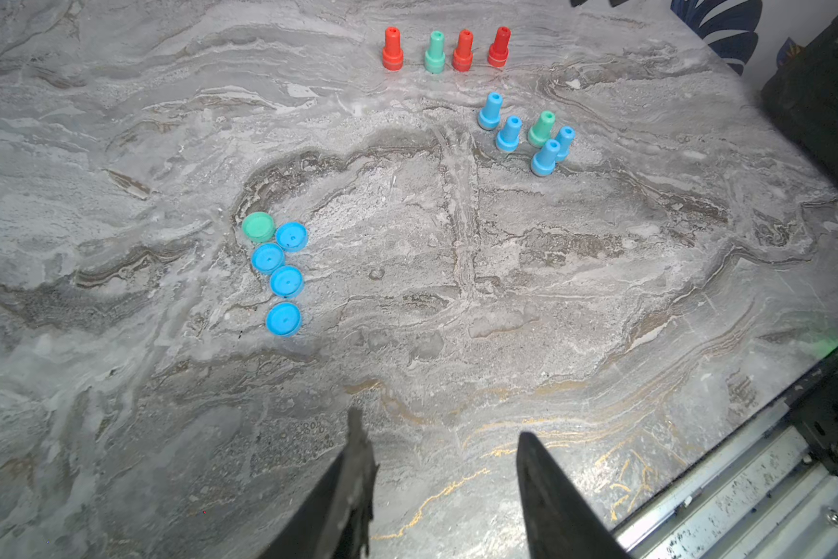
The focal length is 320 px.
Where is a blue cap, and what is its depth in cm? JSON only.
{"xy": [283, 320], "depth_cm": 26.4}
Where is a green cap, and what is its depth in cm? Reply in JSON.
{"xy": [540, 133], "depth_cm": 37.1}
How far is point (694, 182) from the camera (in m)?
0.397
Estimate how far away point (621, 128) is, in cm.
41.8
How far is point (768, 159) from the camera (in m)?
0.431
